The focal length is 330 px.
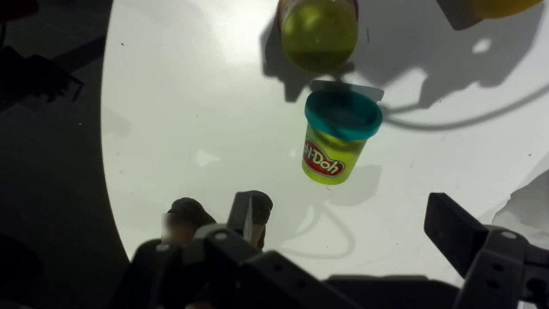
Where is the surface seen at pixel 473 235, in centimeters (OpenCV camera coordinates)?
(7.6, 3.1, 12.3)

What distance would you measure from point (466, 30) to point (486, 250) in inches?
6.55

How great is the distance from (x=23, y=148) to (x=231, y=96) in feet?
4.426

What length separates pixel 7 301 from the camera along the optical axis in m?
1.698

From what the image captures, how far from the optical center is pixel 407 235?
0.315 m

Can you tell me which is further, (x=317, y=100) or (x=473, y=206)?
(x=473, y=206)

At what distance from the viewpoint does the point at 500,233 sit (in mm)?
117

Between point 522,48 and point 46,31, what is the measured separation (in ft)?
3.911

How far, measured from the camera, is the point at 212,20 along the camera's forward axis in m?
0.219

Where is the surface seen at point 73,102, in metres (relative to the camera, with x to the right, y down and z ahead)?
(-0.682, -0.176, 1.119)

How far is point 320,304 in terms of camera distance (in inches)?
2.94

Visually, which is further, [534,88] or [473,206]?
[473,206]

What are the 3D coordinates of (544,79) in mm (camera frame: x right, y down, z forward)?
(186, -52, 224)

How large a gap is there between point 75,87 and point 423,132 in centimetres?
115.6

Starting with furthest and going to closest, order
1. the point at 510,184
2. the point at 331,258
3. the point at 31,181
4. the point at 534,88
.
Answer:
the point at 31,181 → the point at 331,258 → the point at 510,184 → the point at 534,88

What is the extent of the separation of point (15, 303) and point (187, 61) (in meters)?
2.149

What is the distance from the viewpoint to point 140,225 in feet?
1.093

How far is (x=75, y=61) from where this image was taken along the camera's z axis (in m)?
1.041

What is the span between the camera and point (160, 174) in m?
0.295

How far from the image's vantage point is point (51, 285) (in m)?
1.728

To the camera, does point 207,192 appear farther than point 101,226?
No

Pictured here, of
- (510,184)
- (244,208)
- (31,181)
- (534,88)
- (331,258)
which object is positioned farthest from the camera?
(31,181)

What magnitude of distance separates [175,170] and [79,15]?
0.924 m
